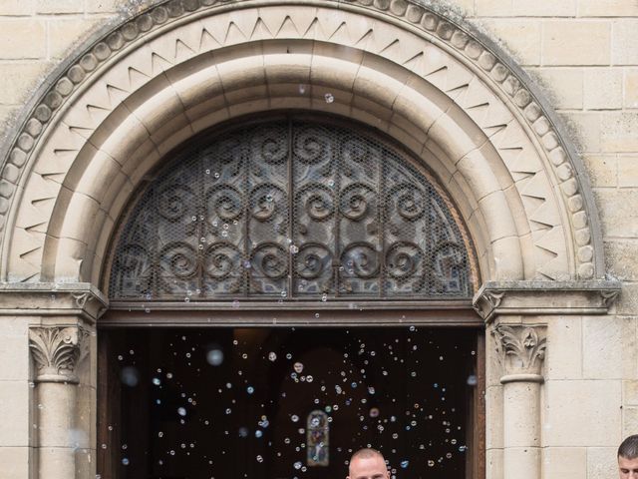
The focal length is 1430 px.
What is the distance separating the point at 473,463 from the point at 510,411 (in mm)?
946

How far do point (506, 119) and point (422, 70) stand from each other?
61 centimetres

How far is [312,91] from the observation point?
30.5ft

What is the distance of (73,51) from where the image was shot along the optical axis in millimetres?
8953

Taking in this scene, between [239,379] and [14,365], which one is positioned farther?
[239,379]

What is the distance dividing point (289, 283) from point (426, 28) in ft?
6.23

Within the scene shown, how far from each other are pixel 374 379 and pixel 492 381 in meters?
7.02

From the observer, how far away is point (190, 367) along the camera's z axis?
15852 millimetres

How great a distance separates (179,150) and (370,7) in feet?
5.26

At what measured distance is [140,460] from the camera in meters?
14.8

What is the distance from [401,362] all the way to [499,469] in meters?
6.76

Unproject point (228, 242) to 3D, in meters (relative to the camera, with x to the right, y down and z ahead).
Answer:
(-0.60, 0.02, 9.48)

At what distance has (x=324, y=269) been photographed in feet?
31.2

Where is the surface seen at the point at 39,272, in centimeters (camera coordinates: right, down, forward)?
(-172, 21, 884)

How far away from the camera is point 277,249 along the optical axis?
948 centimetres

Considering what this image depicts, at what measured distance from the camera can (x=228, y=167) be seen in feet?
31.3

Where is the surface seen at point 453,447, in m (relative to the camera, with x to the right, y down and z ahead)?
(1.42, 2.20, 15.17)

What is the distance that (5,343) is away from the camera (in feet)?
28.8

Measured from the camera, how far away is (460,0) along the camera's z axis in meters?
8.98

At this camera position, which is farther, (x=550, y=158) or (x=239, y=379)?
(x=239, y=379)
